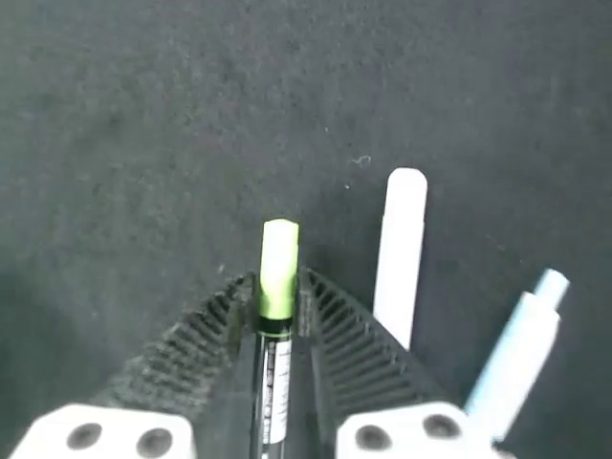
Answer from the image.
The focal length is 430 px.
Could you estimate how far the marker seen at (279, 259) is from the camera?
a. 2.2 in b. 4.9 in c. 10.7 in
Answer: b.
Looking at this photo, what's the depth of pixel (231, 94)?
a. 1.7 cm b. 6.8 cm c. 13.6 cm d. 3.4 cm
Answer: c.
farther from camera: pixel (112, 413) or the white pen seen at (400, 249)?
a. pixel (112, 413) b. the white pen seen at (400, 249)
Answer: b.
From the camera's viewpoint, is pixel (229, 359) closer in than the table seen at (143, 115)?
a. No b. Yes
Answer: b.
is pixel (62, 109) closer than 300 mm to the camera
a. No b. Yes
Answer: b.
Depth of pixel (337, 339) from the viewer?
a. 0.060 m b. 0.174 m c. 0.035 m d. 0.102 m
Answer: d.
